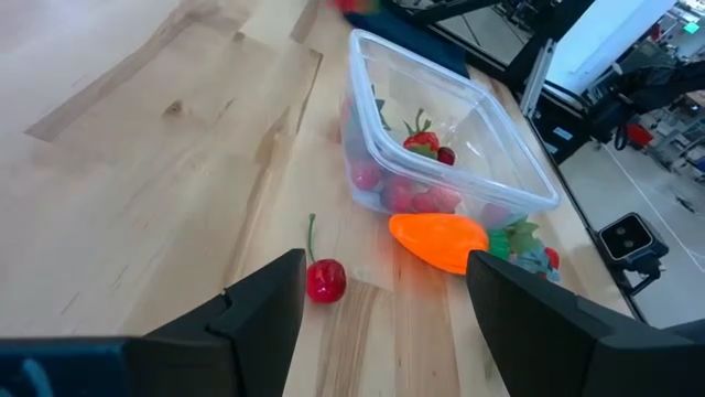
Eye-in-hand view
Out of the point at (679,84) and the point at (264,104), closest to the camera is the point at (264,104).
The point at (513,306) is at a depth of 80 millimeters.
When the small red cherry seen at (325,280) and the point at (468,204) are compared by distance to the camera, the closer is the small red cherry seen at (325,280).
The point at (220,34) and the small red cherry seen at (325,280) sit about 229 millimeters from each other.
Measured in 3D, the distance from the point at (449,142) to the point at (513,306) is 277 millimeters.
Between the point at (468,204) and the point at (646,61), the distance is 1924 millimeters.
The depth of the point at (449,142) is 340 millimeters.
Of the point at (220,34) and the point at (646,61), the more distant from the viewpoint is the point at (646,61).
